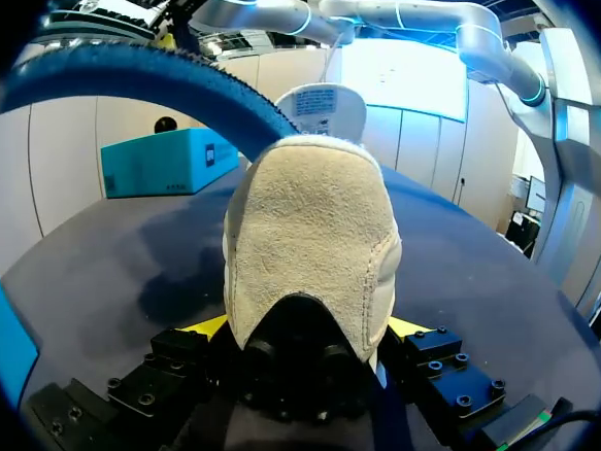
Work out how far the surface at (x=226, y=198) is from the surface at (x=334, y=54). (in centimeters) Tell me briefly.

Around 223.2 cm, point to point.

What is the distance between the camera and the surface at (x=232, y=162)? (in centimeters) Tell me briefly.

Maybe 67.4 cm.

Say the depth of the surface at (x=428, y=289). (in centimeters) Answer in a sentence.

It's about 17.8 cm away.

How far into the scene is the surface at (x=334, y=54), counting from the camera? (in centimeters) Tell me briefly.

172.4 cm.

